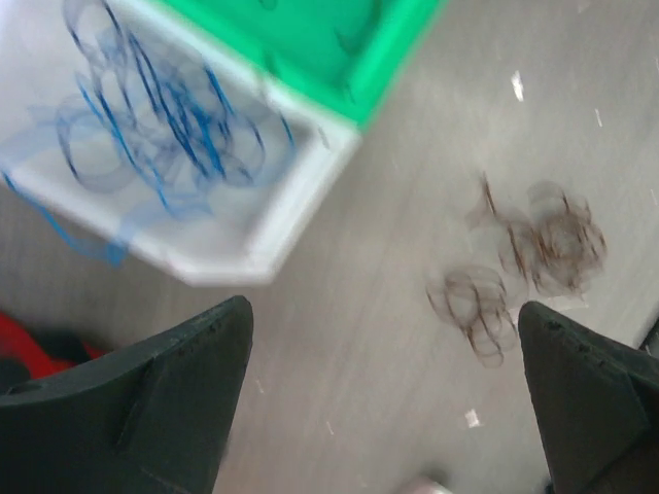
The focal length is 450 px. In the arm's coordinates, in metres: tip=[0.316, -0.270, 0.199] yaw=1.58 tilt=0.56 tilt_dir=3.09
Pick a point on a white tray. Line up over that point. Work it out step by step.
White tray: at (32, 79)
Going straight down, the gripper lands at: (377, 196)
Error right in the image ≈ -0.179 m
Error up in the image ≈ 0.077 m
Image right, in the arm's axes = (cos(yaw), sin(yaw)) = (cos(1.58), sin(1.58)) = (-0.009, 1.000)
Image up, in the arm's axes = (-sin(yaw), cos(yaw)) = (-1.000, -0.009)
Move = error right · image right + error up · image up = -0.179 · (-0.009, 1.000) + 0.077 · (-1.000, -0.009) = (-0.075, -0.180) m
New position = tip + move = (0.316, -0.270) + (-0.075, -0.180) = (0.241, -0.450) m
Distance to move = √((-0.075)² + (-0.180)²) = 0.195 m
Lined up before moving (within 0.02 m)? 0.195 ≥ 0.02, so no
